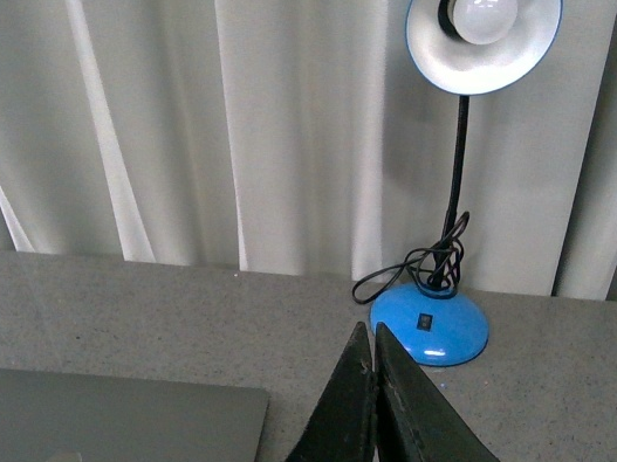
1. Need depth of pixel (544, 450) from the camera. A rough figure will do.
16 inches
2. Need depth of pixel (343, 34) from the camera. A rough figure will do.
20 inches
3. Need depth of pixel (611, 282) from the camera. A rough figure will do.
24 inches
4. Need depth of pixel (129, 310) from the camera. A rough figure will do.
23 inches
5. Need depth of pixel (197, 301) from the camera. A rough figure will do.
23 inches
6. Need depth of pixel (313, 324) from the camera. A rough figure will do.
22 inches
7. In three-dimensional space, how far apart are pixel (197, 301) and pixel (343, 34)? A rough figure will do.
14 inches
